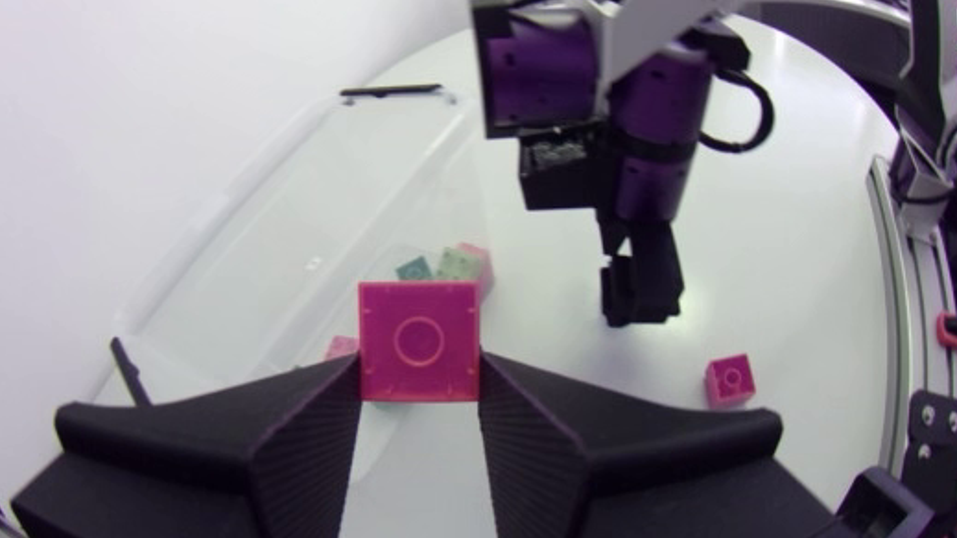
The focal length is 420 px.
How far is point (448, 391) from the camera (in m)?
0.100
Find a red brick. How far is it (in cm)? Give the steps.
Pixel: (419, 341)
Endpoints: (358, 341), (478, 341)
Size in pixels = 478 − 358 = 120 px
Actual size ≈ 3.0 cm
Distance from the camera = focal length × actual size ÷ size in pixels = 420 × 3.0 ÷ 120 = 10.5 cm
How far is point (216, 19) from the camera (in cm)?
55.4
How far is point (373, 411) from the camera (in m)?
0.336
